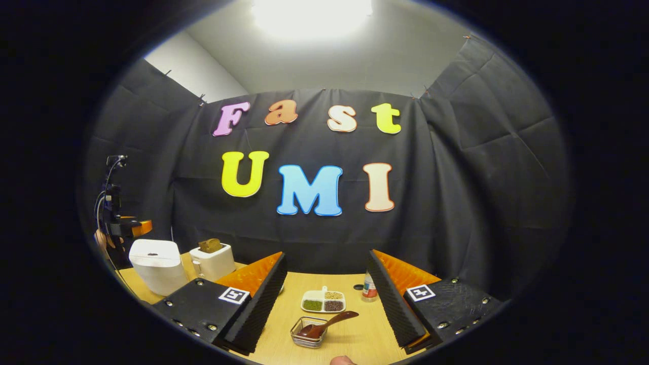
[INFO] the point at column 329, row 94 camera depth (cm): 108.8
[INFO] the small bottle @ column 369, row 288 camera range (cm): 44.9
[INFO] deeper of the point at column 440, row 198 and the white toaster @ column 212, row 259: point at column 440, row 198
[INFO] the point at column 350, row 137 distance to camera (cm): 100.2
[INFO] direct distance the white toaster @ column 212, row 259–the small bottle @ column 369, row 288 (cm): 62.5
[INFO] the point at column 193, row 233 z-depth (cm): 82.2
